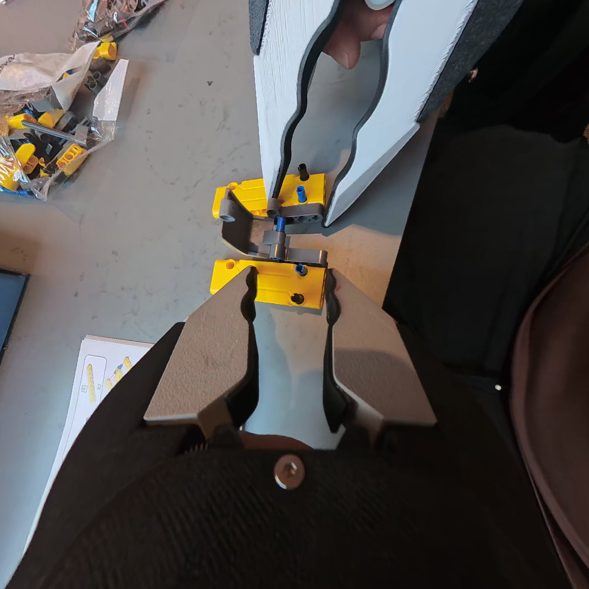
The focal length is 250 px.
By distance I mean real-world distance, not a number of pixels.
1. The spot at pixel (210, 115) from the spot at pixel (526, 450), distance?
about 0.348m
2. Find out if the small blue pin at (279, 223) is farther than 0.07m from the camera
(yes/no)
yes
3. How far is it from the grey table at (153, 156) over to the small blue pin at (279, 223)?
about 0.123m
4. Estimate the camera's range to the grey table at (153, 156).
about 0.190m
